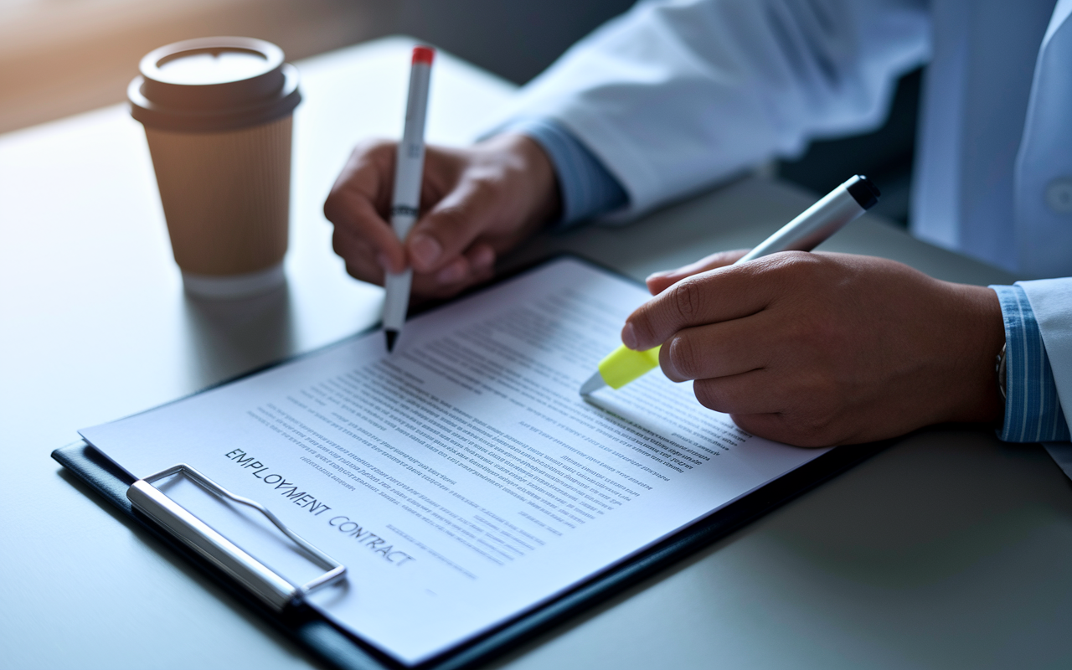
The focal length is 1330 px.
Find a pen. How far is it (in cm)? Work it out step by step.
Location: (408, 188)
Edges: (389, 351), (422, 46)
Apparent size = √((422 − 389)² + (351 − 46)²) = 307 px
True size ≈ 14.6 cm
Depth = focal length × true size / apparent size = 1330 × 14.6 / 307 = 63.3 cm
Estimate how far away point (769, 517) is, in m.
0.506
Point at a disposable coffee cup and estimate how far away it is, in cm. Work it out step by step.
Location: (221, 157)
Edges: (208, 38), (236, 297)
Apparent size = √((236 − 208)² + (297 − 38)²) = 261 px
True size ≈ 12.2 cm
Depth = focal length × true size / apparent size = 1330 × 12.2 / 261 = 62.2 cm
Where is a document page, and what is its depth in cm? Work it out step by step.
Location: (462, 456)
Edges: (103, 451), (822, 451)
Apparent size = 822 − 103 = 719 px
True size ≈ 28.4 cm
Depth = focal length × true size / apparent size = 1330 × 28.4 / 719 = 52.5 cm
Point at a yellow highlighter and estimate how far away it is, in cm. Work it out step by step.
Location: (774, 244)
Edges: (581, 394), (871, 183)
Apparent size = √((871 − 581)² + (394 − 183)²) = 359 px
True size ≈ 14.8 cm
Depth = focal length × true size / apparent size = 1330 × 14.8 / 359 = 54.8 cm
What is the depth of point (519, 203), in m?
0.686
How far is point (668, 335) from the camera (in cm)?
53.9
